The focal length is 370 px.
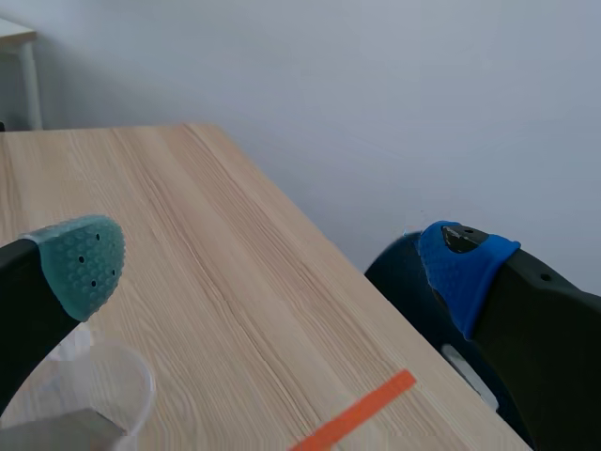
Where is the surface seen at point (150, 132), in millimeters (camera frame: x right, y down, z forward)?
(-313, -182, 733)

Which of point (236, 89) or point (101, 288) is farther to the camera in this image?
point (236, 89)

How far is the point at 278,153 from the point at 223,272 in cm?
54.2

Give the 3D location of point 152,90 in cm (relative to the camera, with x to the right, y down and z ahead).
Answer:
(-40.4, -34.9, 95.6)

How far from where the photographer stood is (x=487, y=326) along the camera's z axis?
0.091 m

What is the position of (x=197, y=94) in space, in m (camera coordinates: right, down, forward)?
(-0.277, -0.329, 0.933)

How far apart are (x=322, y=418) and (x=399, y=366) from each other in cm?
12.8

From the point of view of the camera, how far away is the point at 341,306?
20.14 inches

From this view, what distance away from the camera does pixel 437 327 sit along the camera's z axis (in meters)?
0.556

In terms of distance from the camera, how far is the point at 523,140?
807 millimetres

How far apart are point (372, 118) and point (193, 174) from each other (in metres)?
0.440

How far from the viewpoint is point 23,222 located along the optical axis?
1.566 ft

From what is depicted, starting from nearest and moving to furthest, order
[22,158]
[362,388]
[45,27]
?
[362,388] < [22,158] < [45,27]

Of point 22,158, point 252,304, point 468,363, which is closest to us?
point 252,304

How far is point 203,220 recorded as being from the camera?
22.58 inches

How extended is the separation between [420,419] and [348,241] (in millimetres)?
697

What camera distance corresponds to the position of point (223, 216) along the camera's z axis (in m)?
0.594

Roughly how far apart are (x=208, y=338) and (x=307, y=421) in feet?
0.464

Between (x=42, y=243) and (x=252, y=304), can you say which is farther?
(x=252, y=304)

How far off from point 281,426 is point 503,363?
1.102ft

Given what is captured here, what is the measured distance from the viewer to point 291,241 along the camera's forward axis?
591 millimetres

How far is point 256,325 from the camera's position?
45.2 cm

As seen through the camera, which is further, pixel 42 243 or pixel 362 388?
pixel 362 388
